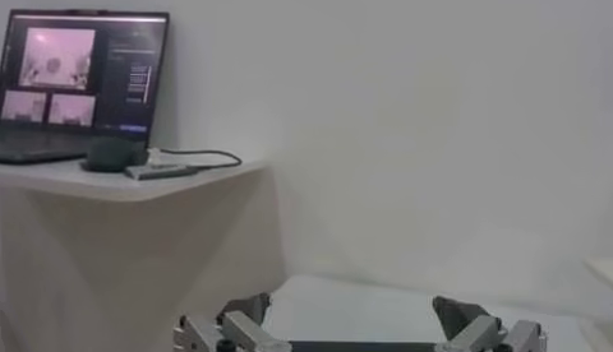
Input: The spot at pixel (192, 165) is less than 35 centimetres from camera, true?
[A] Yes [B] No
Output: B
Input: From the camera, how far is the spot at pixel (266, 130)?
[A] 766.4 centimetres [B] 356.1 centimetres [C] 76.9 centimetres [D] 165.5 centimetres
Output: C
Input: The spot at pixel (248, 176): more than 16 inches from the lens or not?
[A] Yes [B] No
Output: A
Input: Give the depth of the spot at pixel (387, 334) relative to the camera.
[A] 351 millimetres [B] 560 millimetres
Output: B
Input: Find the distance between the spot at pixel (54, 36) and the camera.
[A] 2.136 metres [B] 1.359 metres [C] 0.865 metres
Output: C
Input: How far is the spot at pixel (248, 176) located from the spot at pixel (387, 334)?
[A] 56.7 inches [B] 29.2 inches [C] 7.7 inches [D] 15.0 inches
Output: D
